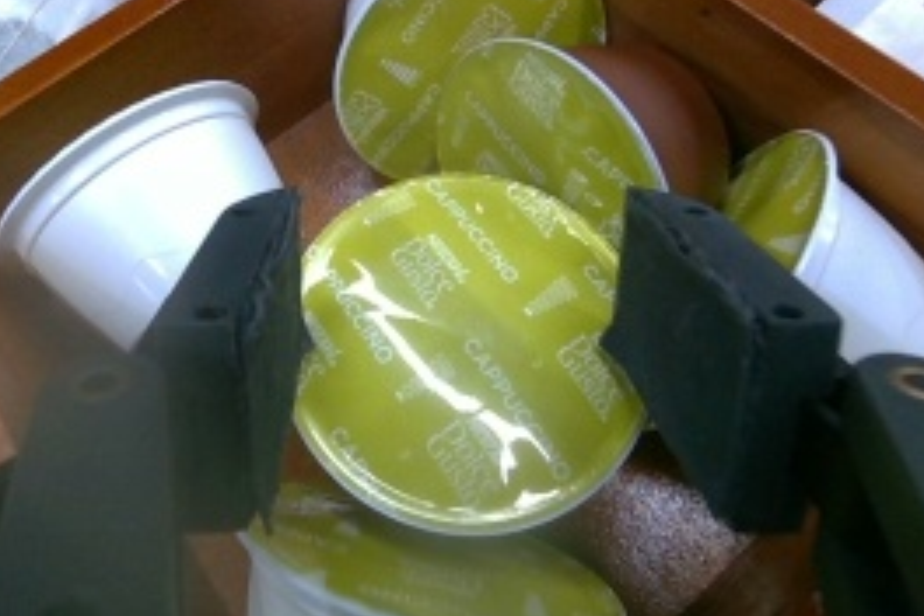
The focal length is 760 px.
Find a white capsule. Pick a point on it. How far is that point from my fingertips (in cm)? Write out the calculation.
Where the fingertips would meet: at (454, 246), depth ≈ 11.2 cm
White capsule: at (131, 204), depth ≈ 11.9 cm
Forward = object depth - fingertip depth = 11.9 - 11.2 = 0.7 cm
Right of the fingertips ≈ -5.0 cm
Down from the fingertips ≈ -0.6 cm
Straight-line distance = sqrt(forward^2 + right^2 + down^2) = sqrt(0.7^2 + (-5.0)^2 + (-0.6)^2) = 5.1 cm
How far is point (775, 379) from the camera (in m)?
0.066
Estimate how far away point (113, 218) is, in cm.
11.9
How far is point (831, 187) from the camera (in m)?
0.097
